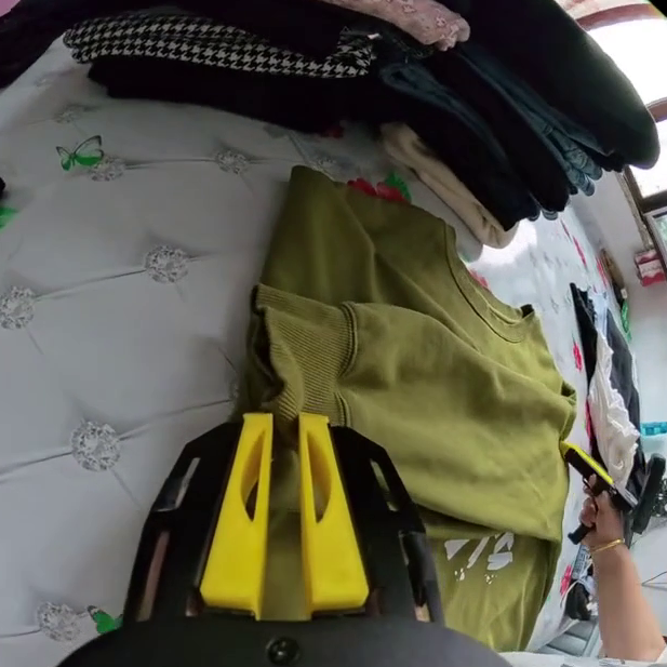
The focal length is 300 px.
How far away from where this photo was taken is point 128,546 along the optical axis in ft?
0.535

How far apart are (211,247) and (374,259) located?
18.9cm

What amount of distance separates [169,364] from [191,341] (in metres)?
0.029

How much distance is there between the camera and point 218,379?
250 mm

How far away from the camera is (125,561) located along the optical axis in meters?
0.157

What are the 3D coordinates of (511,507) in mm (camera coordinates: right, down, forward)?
(261, 222, 340)

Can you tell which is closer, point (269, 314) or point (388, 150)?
point (269, 314)

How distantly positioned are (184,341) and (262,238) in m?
0.141

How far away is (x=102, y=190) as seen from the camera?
24.8cm

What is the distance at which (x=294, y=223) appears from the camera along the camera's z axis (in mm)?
309

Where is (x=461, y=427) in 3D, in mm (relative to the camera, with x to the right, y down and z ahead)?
(162, 109, 351)

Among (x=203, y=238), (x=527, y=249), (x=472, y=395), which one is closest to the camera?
(x=203, y=238)

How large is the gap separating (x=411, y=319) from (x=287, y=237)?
15.4 centimetres

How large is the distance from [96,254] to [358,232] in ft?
0.905

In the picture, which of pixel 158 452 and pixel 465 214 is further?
pixel 465 214

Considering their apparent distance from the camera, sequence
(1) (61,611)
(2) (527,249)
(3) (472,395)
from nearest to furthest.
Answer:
(1) (61,611) → (3) (472,395) → (2) (527,249)

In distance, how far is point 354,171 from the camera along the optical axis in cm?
44.4

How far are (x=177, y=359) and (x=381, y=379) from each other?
0.187 meters

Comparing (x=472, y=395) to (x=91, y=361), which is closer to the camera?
(x=91, y=361)

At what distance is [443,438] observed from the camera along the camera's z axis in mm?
321

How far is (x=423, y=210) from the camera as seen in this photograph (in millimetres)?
459

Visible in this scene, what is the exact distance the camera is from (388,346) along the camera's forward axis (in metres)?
0.297

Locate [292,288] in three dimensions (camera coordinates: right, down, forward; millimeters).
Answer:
(-37, -42, 280)
